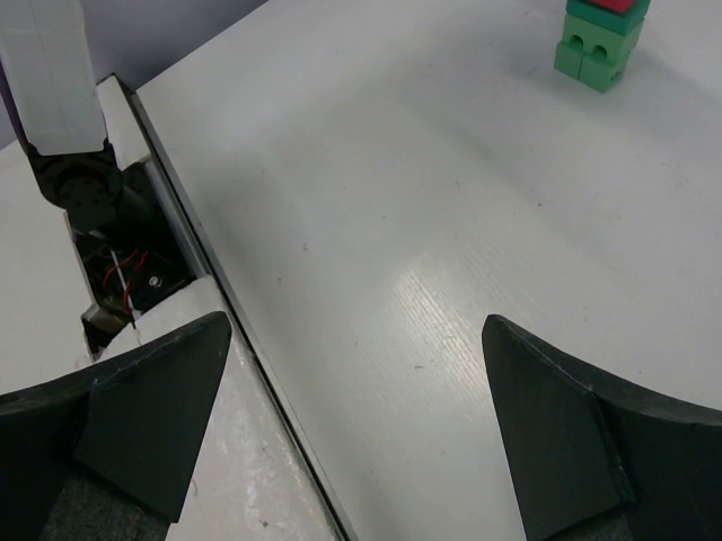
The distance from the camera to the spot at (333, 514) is 337 millimetres.
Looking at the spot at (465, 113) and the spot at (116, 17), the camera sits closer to the spot at (465, 113).
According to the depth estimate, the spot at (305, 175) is 478 millimetres from the camera.
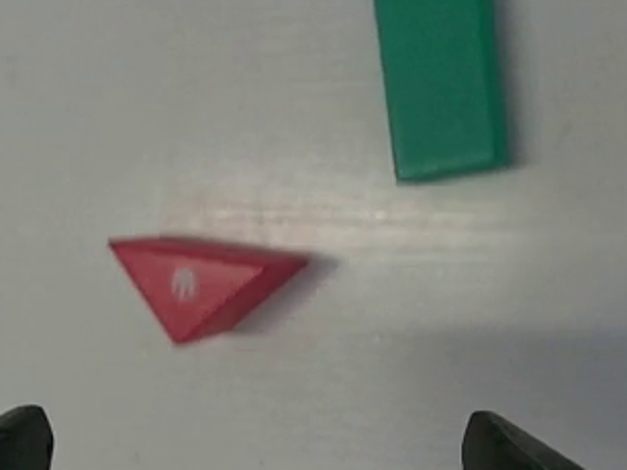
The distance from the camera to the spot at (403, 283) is 244 millimetres.
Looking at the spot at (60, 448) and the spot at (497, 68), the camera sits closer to the spot at (497, 68).
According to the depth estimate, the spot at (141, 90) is 278 millimetres from the camera.
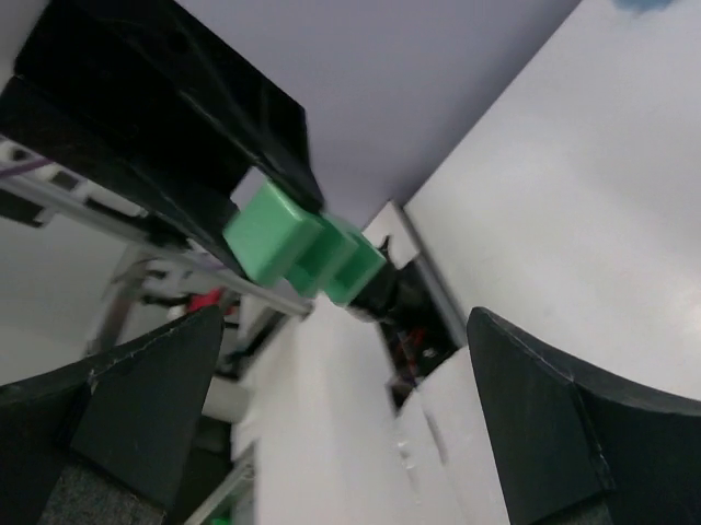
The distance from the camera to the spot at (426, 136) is 787 millimetres.
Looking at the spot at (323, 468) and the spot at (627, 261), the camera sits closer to the spot at (627, 261).
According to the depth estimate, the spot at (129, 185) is 177 millimetres from the camera.
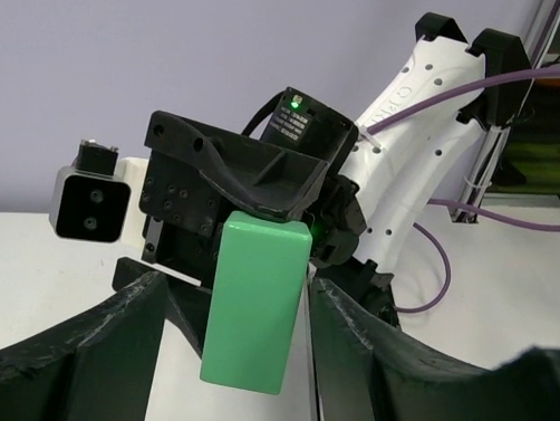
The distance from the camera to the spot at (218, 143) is 235 millimetres.
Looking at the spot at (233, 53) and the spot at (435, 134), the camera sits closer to the spot at (435, 134).
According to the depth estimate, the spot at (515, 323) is 657 millimetres from the camera.
